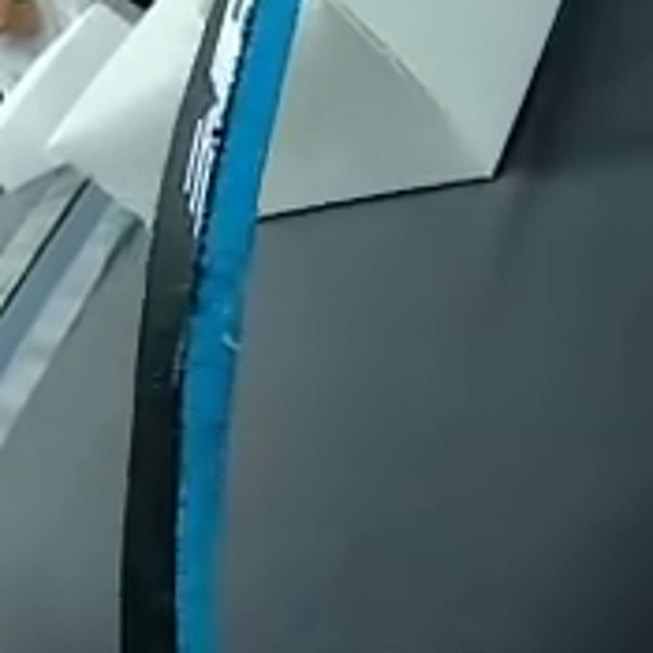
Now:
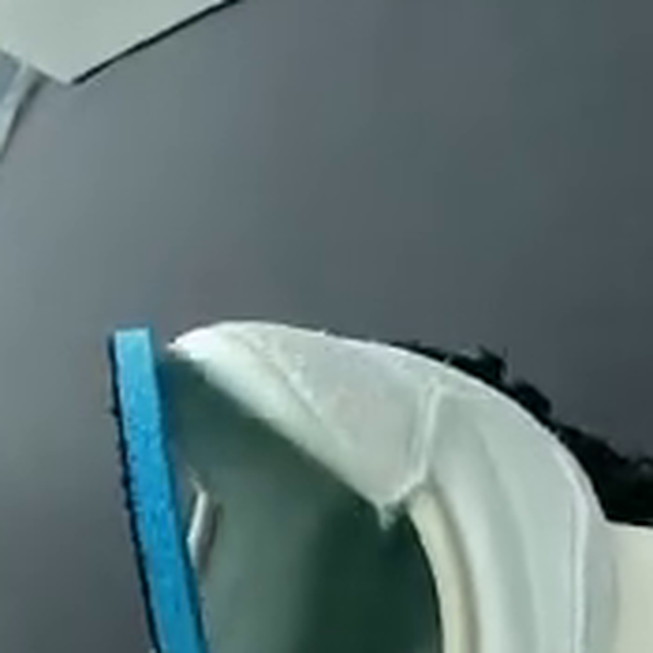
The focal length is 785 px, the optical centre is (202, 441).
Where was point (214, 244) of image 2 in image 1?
[291, 460]
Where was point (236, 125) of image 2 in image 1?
[326, 343]
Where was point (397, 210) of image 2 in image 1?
[459, 479]
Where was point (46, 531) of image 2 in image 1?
out of view
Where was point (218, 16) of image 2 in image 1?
[320, 217]
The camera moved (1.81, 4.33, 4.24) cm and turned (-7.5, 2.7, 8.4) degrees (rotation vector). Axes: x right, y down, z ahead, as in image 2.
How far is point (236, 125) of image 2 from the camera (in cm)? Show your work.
Same point in image 1: (326, 343)
Lens distortion: too large to triangulate
Estimated depth: about 37.5 cm
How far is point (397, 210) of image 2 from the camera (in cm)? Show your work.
Same point in image 1: (459, 479)
Lens distortion: too large to triangulate
Estimated depth: about 26.7 cm
